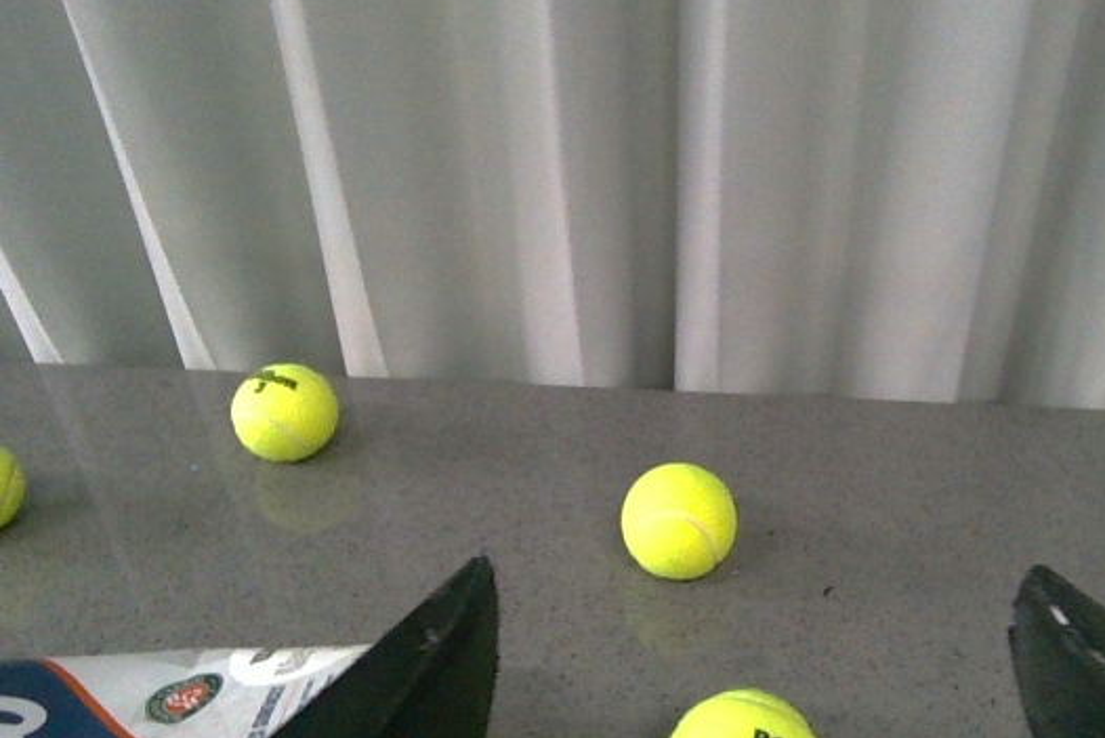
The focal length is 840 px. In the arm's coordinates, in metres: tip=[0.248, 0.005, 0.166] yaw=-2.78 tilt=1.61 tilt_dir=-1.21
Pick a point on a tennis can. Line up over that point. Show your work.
Tennis can: at (148, 734)
Where the gripper would land: below the picture
Error right in the picture ~ -0.234 m
Error up in the picture ~ 0.160 m
Picture right, in the arm's axes = (cos(yaw), sin(yaw)) = (cos(-2.78), sin(-2.78)) = (-0.935, -0.354)
Picture up, in the arm's axes = (-sin(yaw), cos(yaw)) = (0.354, -0.935)
Move = error right * picture right + error up * picture up = -0.234 * (-0.935, -0.354) + 0.160 * (0.354, -0.935) = (0.275, -0.067) m
Goal = tip + move = (0.248, 0.005) + (0.275, -0.067) = (0.523, -0.062) m
Distance to move = sqrt(0.275**2 + (-0.067)**2) = 0.283 m
Lined up before moving (within 0.02 m)? 0.283 >= 0.02, so no
